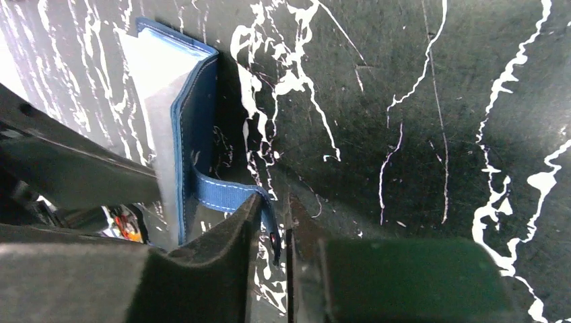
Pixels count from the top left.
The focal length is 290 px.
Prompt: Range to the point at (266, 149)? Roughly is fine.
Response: The camera is separated from the point at (266, 149) by 181 millimetres.

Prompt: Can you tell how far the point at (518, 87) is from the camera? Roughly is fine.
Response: The distance from the camera to the point at (518, 87) is 95 millimetres.

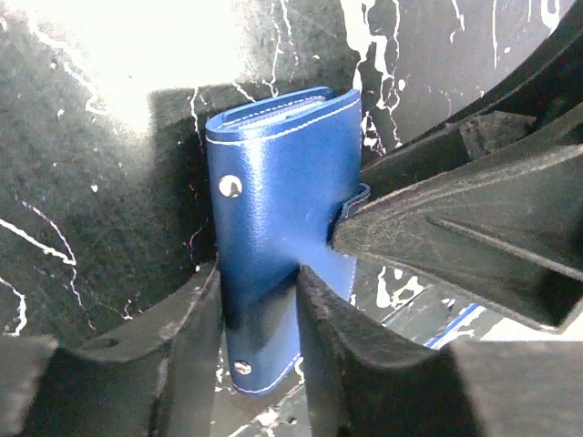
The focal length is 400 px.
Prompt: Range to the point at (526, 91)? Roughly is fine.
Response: The camera is separated from the point at (526, 91) by 147 millimetres.

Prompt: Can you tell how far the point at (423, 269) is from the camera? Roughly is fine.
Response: The distance from the camera to the point at (423, 269) is 145 millimetres.

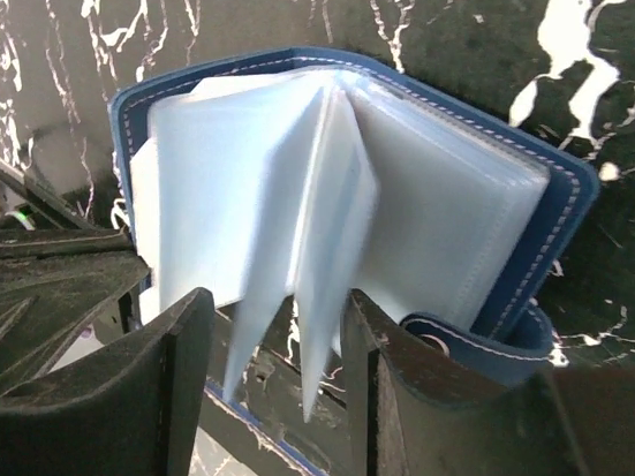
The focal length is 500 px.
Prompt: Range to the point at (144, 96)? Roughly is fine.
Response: The camera is separated from the point at (144, 96) by 131 millimetres.

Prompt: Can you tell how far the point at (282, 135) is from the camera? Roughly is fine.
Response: The distance from the camera to the point at (282, 135) is 148 millimetres.

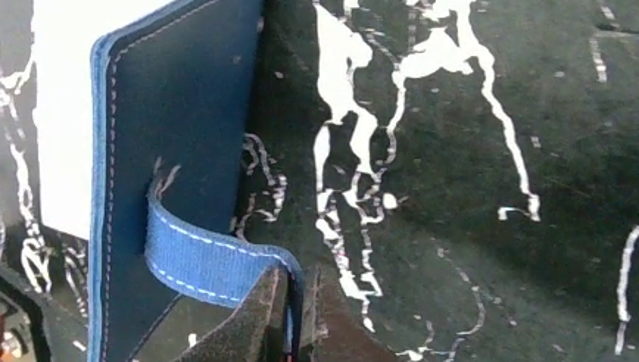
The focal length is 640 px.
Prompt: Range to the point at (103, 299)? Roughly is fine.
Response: The camera is separated from the point at (103, 299) by 153 millimetres.

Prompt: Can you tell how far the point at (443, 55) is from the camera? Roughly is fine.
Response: The distance from the camera to the point at (443, 55) is 159 millimetres.

